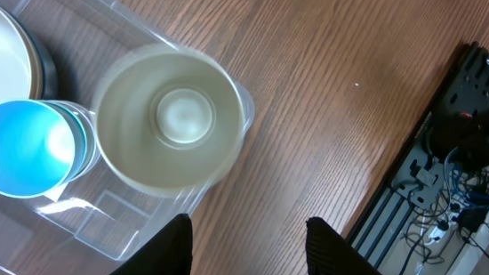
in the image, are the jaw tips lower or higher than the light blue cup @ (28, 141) lower
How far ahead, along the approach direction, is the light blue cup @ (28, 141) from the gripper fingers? 14.8 cm
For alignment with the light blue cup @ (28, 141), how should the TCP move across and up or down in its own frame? left 19.6 cm, then down 5.2 cm
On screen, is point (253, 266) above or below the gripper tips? below
